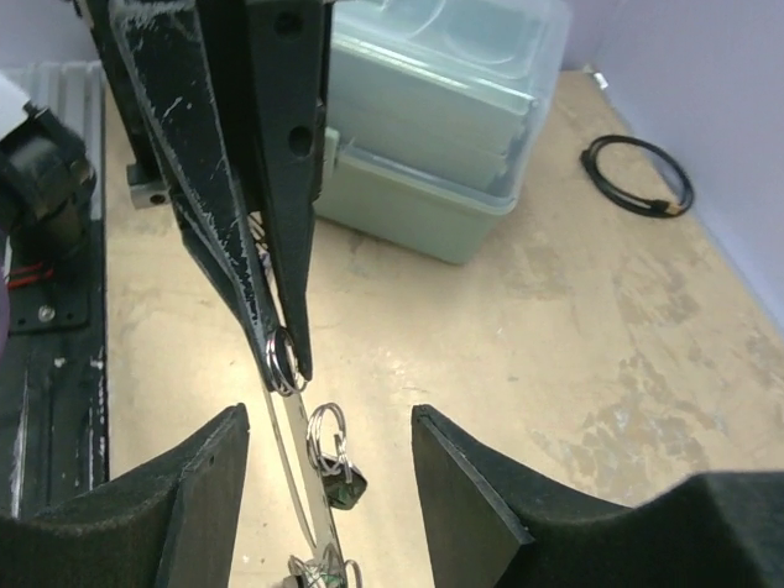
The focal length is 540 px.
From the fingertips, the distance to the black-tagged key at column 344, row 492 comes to 53 mm.
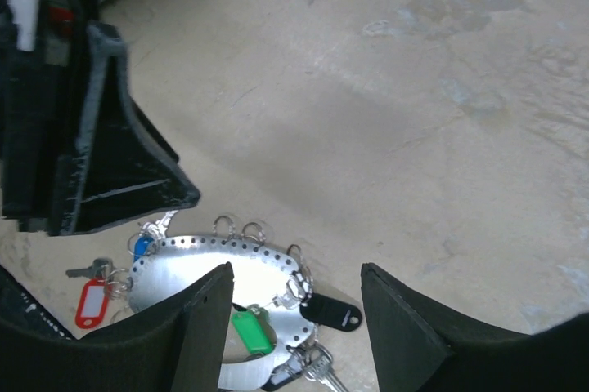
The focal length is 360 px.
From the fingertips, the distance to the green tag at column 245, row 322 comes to 144 mm.
